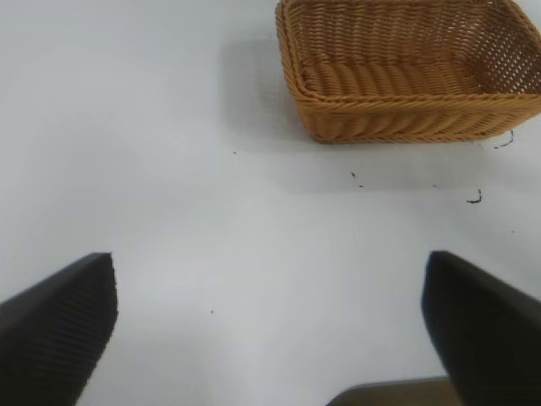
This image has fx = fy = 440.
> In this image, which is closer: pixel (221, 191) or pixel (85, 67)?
pixel (221, 191)
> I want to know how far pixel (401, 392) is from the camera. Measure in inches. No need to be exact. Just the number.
12
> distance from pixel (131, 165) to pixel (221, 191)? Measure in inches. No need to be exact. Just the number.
3
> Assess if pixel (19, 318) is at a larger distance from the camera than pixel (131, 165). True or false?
False.
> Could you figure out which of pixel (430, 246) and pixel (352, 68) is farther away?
pixel (352, 68)
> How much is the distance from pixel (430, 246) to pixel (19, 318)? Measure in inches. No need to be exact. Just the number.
13
